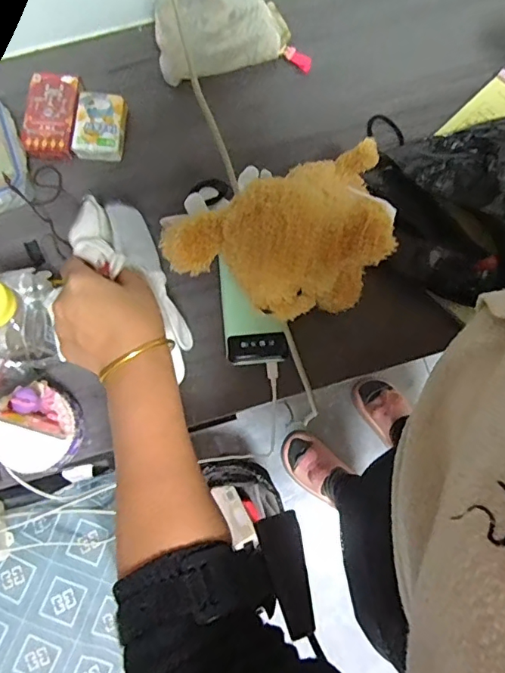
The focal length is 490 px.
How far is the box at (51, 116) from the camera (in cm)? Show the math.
Endpoints: (55, 73), (43, 159)
Physical size ~ 10.6 cm
Size in the image = sqrt((55 - 43)**2 + (159 - 73)**2) = 87 px
Depth = focal length * physical size / size in the image = 490 * 10.6 / 87 = 59.7 cm
